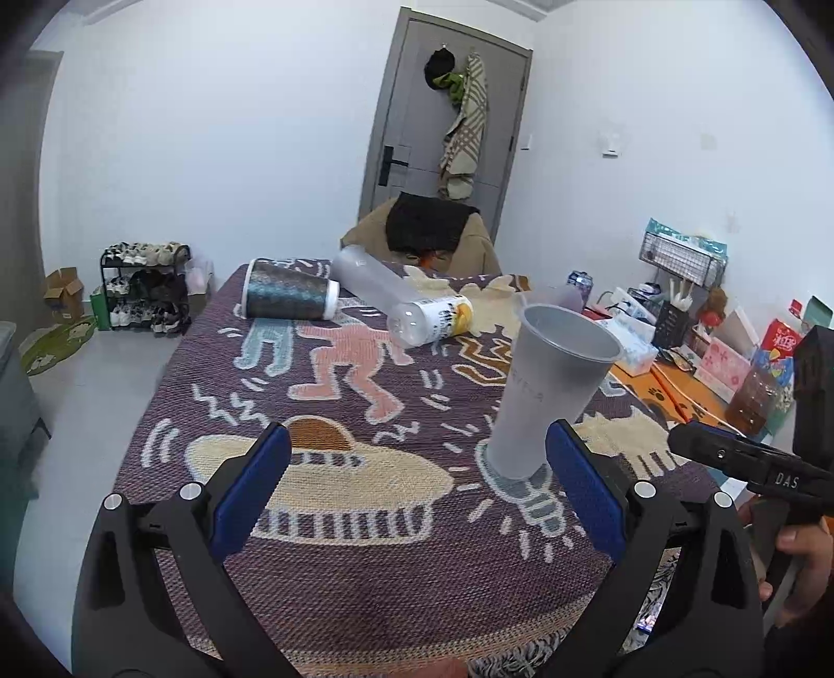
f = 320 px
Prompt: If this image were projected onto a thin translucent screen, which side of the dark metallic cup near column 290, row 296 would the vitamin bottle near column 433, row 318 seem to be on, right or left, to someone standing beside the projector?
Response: Right.

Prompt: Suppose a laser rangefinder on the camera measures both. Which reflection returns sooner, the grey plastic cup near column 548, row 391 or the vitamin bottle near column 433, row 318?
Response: The grey plastic cup.

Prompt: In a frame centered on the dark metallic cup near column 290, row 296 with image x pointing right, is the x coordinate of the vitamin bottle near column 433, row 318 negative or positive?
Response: Positive.

